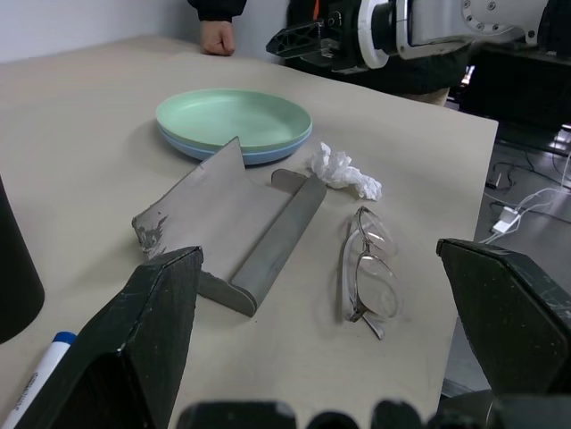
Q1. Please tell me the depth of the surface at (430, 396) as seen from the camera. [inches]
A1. 8.1

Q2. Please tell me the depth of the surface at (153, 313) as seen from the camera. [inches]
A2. 2.7

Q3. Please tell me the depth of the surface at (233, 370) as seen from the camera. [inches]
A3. 8.1

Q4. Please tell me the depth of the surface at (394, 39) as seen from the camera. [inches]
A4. 12.9

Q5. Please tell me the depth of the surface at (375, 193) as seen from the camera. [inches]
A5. 14.1

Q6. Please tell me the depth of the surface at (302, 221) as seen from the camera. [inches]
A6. 11.8

